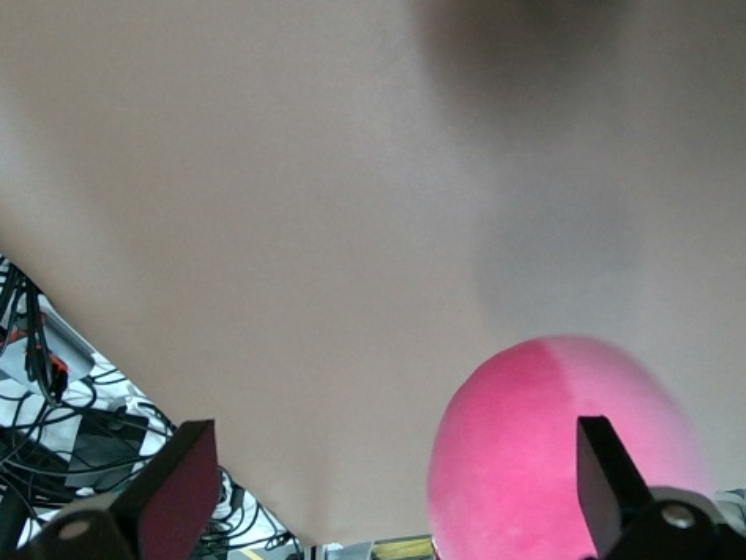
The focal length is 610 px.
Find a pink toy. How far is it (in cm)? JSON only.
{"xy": [502, 486], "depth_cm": 27.7}
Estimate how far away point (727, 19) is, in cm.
44.0
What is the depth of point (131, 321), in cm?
63.5
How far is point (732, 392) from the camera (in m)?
0.851
